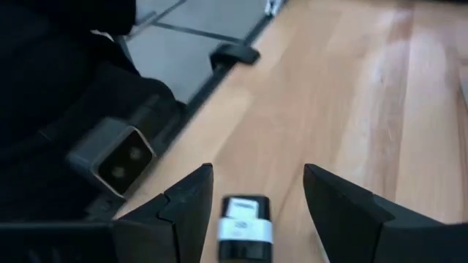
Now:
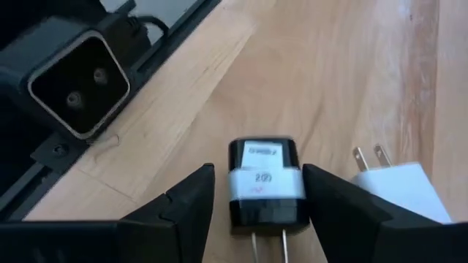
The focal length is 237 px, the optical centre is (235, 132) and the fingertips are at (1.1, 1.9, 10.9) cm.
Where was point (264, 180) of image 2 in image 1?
[242, 227]
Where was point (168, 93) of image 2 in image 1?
[183, 158]
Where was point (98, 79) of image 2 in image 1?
[133, 155]
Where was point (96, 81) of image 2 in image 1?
[132, 157]
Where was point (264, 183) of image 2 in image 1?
[242, 229]
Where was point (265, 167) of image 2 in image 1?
[244, 218]
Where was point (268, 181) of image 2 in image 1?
[244, 228]
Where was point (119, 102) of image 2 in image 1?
[146, 169]
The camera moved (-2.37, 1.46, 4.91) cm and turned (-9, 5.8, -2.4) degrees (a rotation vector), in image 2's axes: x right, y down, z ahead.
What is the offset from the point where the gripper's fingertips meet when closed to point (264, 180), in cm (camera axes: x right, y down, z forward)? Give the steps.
Match in image 1: (242, 227)
Lens distortion: small
Corrected for the turn = (242, 227) rotated by (9, -5.8, 2.4) degrees = (215, 186)
Disparity in x = 215 - 264 = -49 px
Pixels from centre = 215 - 235 = -20 px
Depth = (focal length * move right - pixels from centre * move ahead) / disparity = (237 * (-2.37) - (-20) * 4.91) / (-49) = (-561.69 - (-98.2)) / (-49) = -463.49 / (-49) = 9.5 cm
Right of the camera = (x - centre x) * depth / focal length = (264 - 235) * 9.5 / 237 = 1.2 cm
Down from the camera = (y - centre y) * depth / focal length = (180 - 132) * 9.5 / 237 = 1.9 cm
From the fingertips = (right, down, depth) - fingertips = (1.2, 1.9, 9.5) - (1.1, 1.9, 10.9) = (0.1, 0.0, -1.4) cm
Would closing now pinch that exact spot? yes
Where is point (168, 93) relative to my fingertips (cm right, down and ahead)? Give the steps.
Match in image 1: (183, 158)
Lens distortion: small
Corrected for the turn = (183, 158) rotated by (9, -5.8, 2.4) degrees = (157, 118)
Disparity in y = 118 - 93 = 25 px
Pixels from centre = 118 - 132 = -14 px
Depth = (focal length * move down - pixels from centre * move ahead) / disparity = (237 * 1.46 - (-14) * 4.91) / 25 = (346.02 - (-68.74)) / 25 = 414.76 / 25 = 16.6 cm
Right of the camera = (x - centre x) * depth / focal length = (168 - 235) * 16.6 / 237 = -4.7 cm
Down from the camera = (y - centre y) * depth / focal length = (93 - 132) * 16.6 / 237 = -2.7 cm
From the fingertips = (right, down, depth) - fingertips = (-4.7, -2.7, 16.6) - (1.1, 1.9, 10.9) = (-5.8, -4.6, 5.7) cm
Would closing now pinch that exact spot? no
